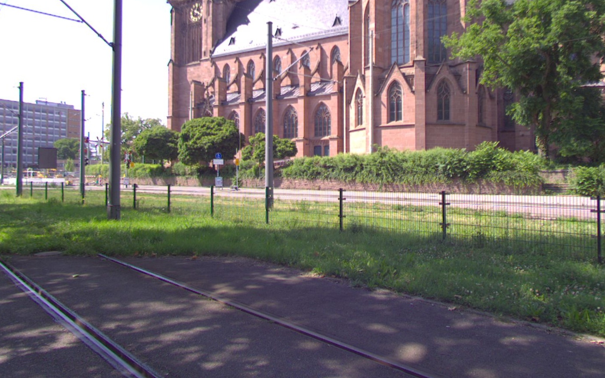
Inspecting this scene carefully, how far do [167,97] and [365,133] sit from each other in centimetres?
4776

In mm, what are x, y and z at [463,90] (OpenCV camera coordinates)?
(15085, -9018, 39600)

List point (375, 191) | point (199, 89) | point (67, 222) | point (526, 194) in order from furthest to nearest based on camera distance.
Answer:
point (199, 89) → point (375, 191) → point (526, 194) → point (67, 222)

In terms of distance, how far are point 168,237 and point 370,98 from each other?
29.8 meters

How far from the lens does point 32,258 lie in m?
7.81

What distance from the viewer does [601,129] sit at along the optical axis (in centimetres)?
2934

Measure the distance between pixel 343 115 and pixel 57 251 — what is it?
4867 cm

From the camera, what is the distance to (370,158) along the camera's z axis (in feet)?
116

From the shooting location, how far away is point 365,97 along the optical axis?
4172 centimetres

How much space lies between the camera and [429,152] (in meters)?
32.0

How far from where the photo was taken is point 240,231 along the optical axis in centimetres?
1072

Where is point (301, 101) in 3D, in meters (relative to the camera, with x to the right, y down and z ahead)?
(-0.09, -11.28, 57.12)

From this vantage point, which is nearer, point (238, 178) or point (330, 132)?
point (238, 178)

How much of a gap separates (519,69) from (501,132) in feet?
56.0

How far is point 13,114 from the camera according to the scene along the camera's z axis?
1106 inches

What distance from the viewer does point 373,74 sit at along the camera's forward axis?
41.3 metres

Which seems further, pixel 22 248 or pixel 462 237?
pixel 462 237

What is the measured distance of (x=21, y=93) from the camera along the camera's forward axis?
92.8 feet

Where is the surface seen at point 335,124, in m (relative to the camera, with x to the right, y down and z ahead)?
(4.18, -7.96, 54.48)

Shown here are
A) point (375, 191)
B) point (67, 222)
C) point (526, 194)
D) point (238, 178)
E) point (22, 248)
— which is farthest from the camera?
point (238, 178)

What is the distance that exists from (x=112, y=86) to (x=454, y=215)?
1255 cm

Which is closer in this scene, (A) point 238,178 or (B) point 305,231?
(B) point 305,231

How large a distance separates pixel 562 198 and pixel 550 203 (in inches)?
125
